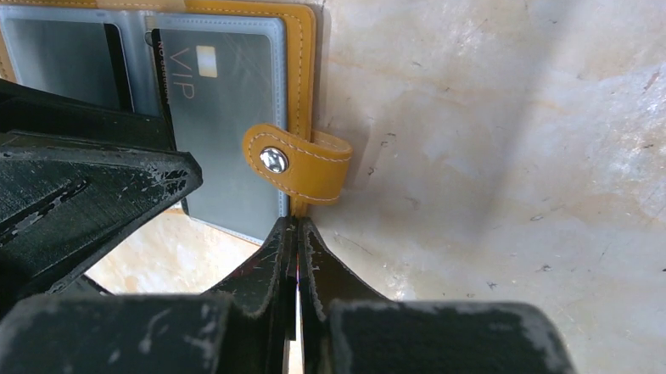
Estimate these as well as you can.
How far must I translate sideways so my jaws align with the grey credit card located at x=220, y=53? Reply in plain English.
The off-center distance of the grey credit card located at x=220, y=53 from the gripper centerline is 2.7cm to the left.

How far does the hand have to reach forward to get level with the grey credit card located at x=220, y=53? Reply in plain English.
In the pointing direction, the distance still to close between the jaws and the grey credit card located at x=220, y=53 is 3.6cm.

